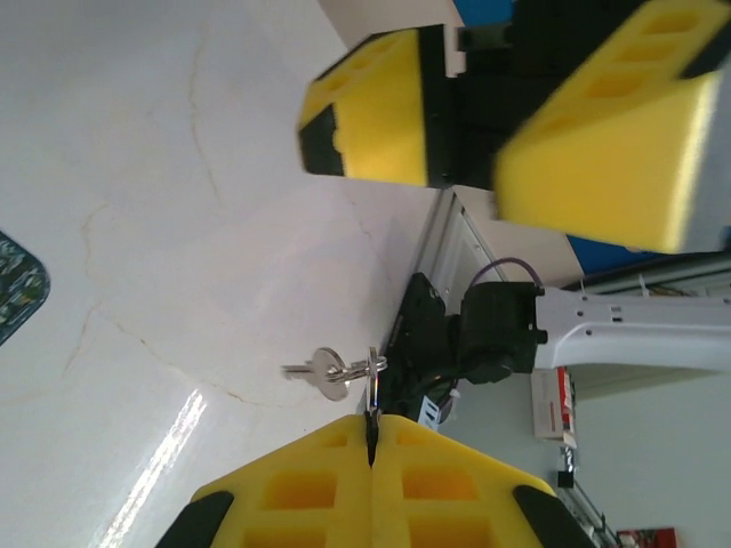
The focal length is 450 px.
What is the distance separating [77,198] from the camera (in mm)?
268

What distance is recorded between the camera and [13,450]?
21.8 cm

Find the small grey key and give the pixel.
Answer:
(323, 372)

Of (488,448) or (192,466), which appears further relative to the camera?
(488,448)

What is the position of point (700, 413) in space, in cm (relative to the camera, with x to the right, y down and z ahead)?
(125.5, 52.8, 166.8)

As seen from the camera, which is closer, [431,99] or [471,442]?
[431,99]

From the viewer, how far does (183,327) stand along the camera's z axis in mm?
303

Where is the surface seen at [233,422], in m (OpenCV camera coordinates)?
(-0.094, 0.106, 0.316)

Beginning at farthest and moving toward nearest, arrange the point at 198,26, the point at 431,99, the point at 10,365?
the point at 198,26, the point at 10,365, the point at 431,99

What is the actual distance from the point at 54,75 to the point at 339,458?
31.5cm

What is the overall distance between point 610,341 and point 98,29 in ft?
1.50

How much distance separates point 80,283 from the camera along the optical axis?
10.20 inches

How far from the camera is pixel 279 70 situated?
44.6cm

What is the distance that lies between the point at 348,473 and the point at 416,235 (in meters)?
0.53

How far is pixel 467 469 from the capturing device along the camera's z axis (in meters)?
0.07

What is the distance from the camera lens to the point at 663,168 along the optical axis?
8.3 centimetres

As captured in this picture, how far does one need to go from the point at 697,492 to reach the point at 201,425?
2121 mm

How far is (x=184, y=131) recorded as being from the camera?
0.34 metres
